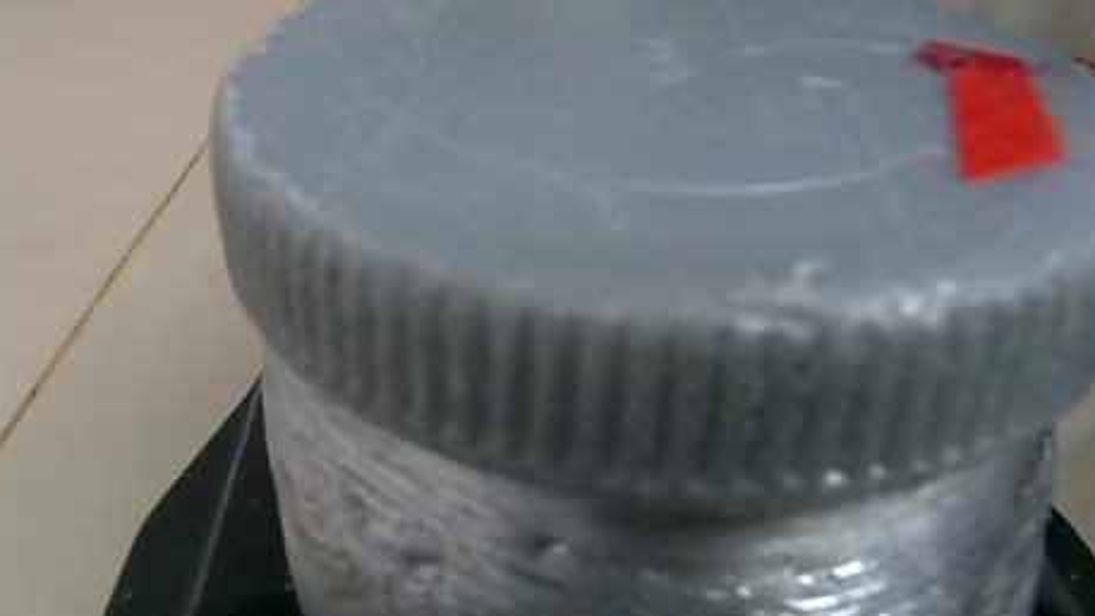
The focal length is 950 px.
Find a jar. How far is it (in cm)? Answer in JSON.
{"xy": [672, 377], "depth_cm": 5.0}
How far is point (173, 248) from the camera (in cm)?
38.9
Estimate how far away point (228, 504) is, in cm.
6.7
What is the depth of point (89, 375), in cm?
32.8
